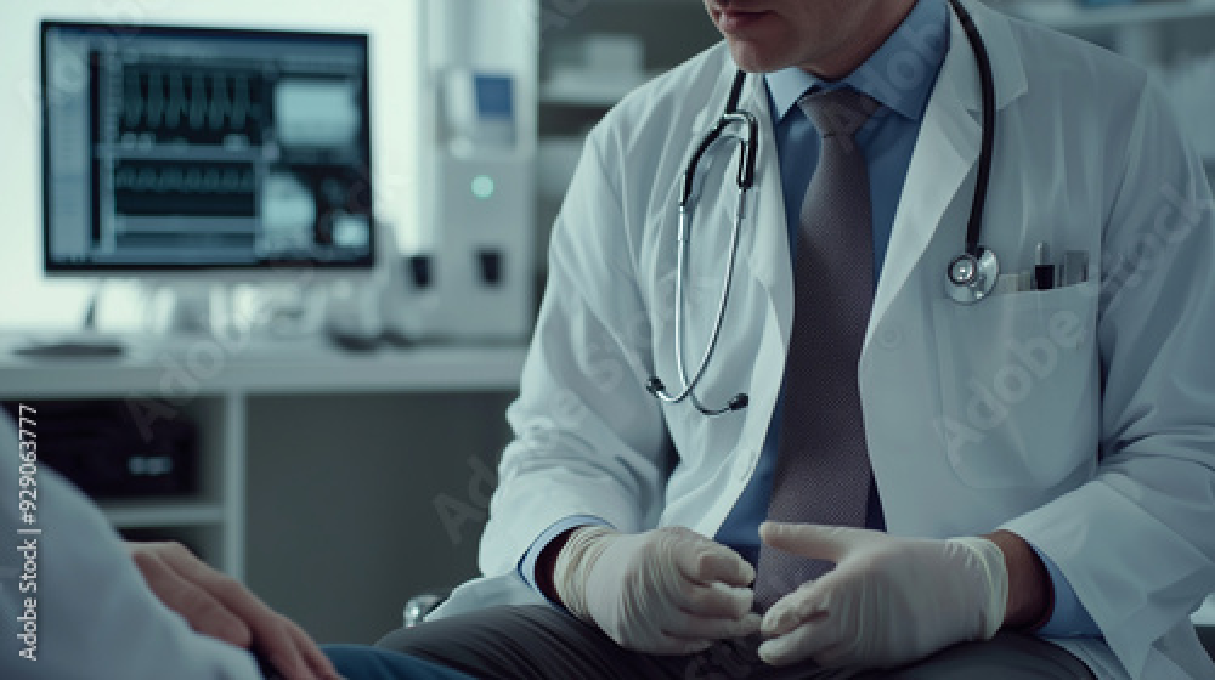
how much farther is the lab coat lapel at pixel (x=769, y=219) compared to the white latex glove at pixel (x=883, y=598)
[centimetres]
25cm

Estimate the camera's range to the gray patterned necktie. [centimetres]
180cm

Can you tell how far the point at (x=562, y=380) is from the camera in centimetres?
194cm

